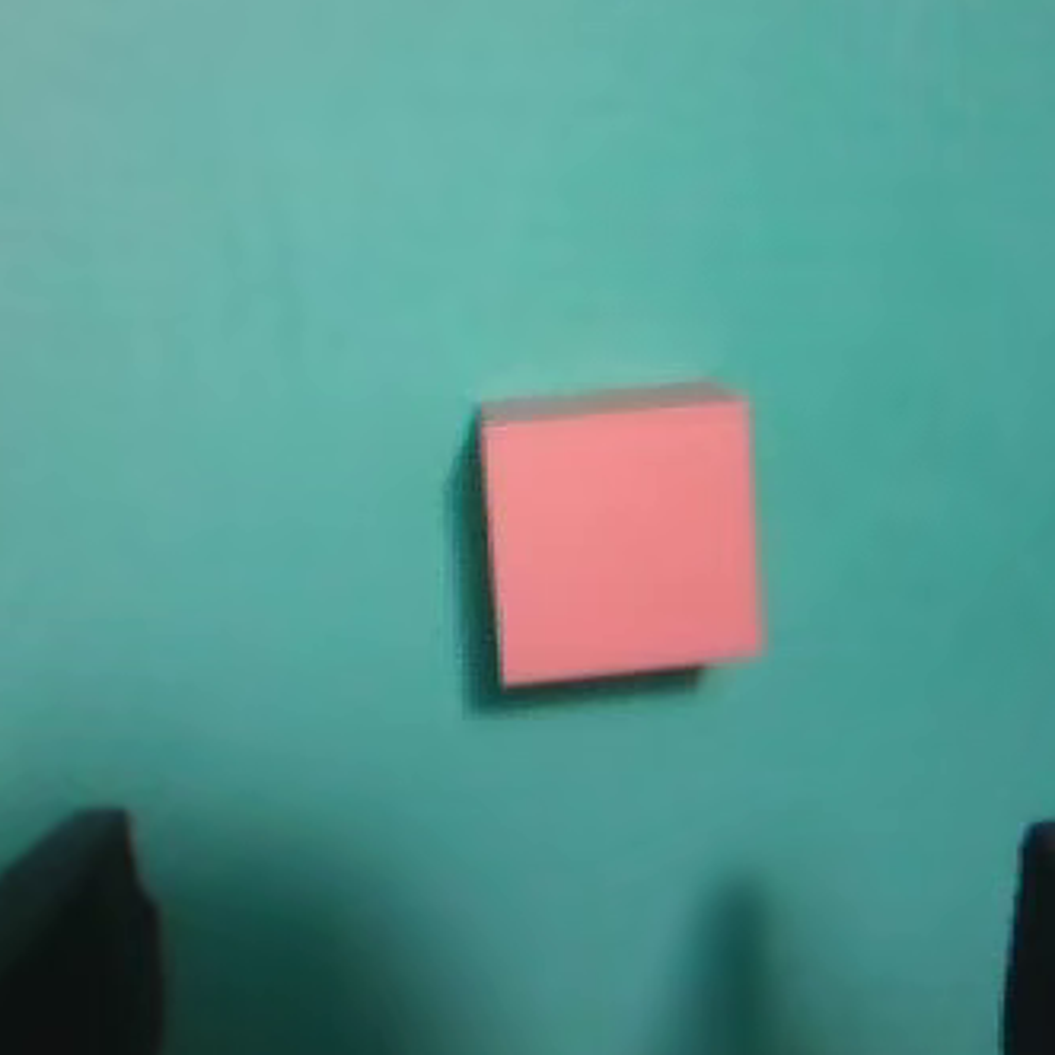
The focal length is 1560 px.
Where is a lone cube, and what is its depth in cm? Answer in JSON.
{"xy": [623, 537], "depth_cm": 18.4}
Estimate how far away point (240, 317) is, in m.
0.204
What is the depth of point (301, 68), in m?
0.201
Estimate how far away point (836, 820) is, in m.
0.218
